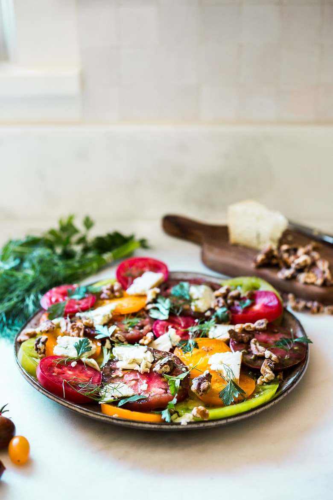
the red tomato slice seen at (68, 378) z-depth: 66.2 centimeters
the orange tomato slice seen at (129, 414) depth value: 63.0 centimeters
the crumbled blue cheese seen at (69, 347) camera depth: 70.2 centimeters
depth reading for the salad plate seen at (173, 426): 61.6 centimeters
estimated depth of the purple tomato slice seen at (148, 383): 65.8 centimeters
